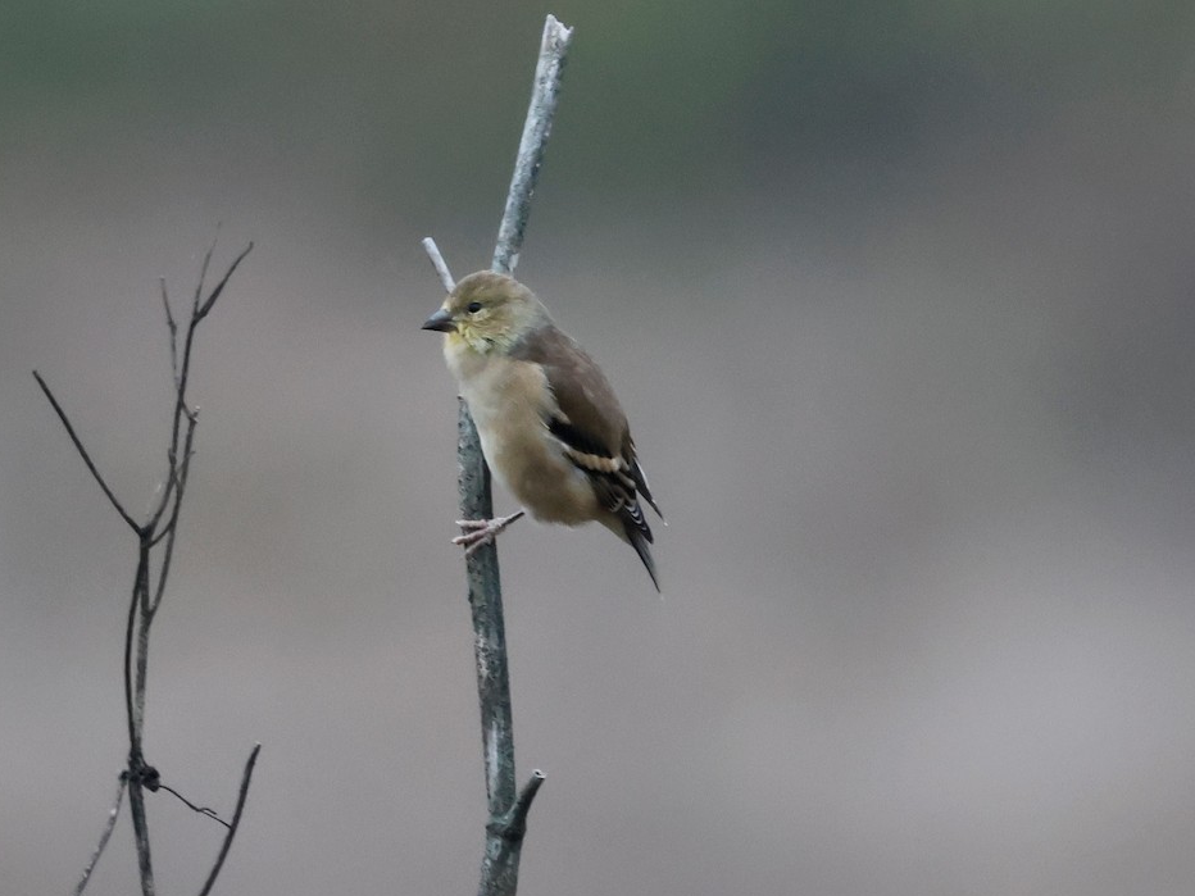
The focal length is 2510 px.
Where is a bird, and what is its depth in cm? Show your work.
Pixel: (541, 414)
Edge pixels: (462, 282), (658, 590)
Span in pixels = sqrt((658 - 462)**2 + (590 - 282)**2) = 365 px
True span ~ 11.3 cm
Distance from the camera = focal length * true span / span in pixels = 2510 * 11.3 / 365 = 77.7 cm
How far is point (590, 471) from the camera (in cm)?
78.9
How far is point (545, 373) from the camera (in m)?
0.776
